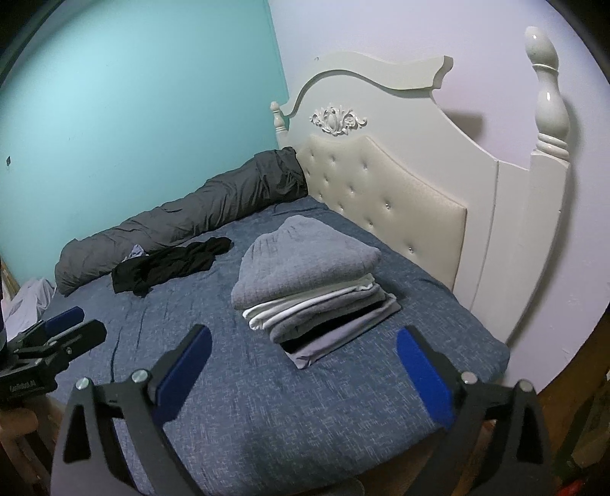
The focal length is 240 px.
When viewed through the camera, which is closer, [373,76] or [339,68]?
[373,76]

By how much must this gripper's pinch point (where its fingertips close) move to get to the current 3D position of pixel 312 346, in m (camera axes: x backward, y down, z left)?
(-0.314, 0.128, -0.014)

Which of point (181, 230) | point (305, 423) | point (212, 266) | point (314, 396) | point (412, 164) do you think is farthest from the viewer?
point (181, 230)

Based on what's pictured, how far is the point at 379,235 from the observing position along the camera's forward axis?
71.4cm

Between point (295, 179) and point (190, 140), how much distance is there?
2.345ft

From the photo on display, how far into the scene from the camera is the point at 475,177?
330 millimetres

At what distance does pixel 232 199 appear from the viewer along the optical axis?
112.7 centimetres

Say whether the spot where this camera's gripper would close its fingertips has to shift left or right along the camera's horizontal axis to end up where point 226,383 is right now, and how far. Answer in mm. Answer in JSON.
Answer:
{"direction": "left", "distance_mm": 173}

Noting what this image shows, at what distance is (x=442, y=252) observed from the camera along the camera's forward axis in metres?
0.478

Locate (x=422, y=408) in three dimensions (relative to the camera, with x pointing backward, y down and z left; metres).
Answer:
(-0.300, 0.241, -0.194)

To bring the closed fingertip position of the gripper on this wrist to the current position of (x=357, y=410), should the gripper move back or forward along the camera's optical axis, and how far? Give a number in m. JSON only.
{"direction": "forward", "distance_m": 0.205}

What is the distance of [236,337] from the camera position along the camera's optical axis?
0.563m

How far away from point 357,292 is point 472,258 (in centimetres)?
26.8

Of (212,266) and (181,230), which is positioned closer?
(212,266)

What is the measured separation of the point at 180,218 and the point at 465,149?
123.9 centimetres

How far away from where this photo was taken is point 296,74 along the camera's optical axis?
3.197 ft

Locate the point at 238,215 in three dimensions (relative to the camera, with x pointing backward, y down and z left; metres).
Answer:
(-1.163, -0.244, 0.345)

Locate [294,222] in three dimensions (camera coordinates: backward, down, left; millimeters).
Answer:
(-541, -93, 24)

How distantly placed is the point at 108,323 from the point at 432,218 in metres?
1.147

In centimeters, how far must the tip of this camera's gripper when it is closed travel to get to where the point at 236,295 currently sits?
28.3

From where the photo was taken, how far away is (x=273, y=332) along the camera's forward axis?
40.4 cm

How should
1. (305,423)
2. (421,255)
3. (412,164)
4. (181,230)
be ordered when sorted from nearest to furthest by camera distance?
(305,423), (412,164), (421,255), (181,230)

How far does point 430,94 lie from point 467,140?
12.5 centimetres

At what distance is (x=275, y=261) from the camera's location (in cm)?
44.0

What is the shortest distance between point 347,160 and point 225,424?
798 mm

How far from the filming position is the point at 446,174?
39.7cm

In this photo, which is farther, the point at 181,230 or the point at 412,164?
the point at 181,230
